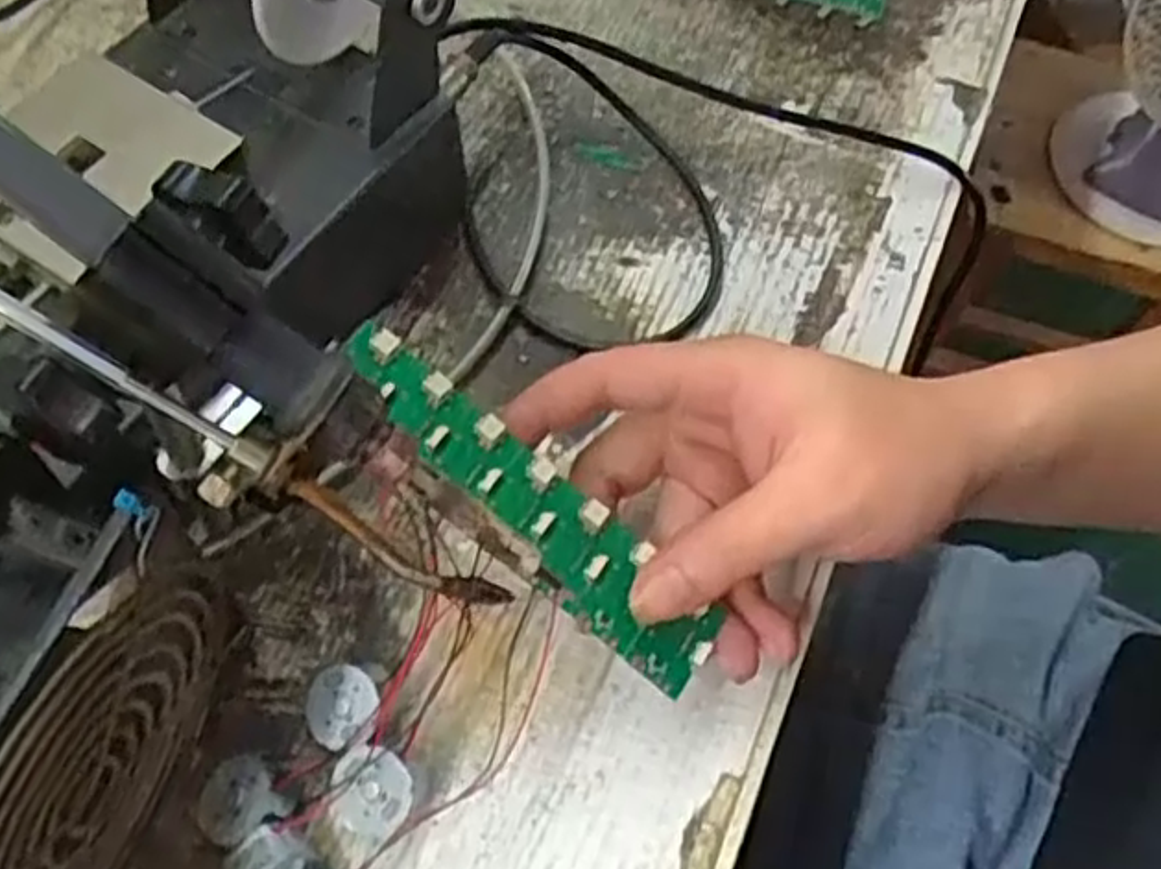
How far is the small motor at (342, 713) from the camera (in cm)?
31.9
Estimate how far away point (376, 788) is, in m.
0.298
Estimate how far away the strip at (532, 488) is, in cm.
31.1
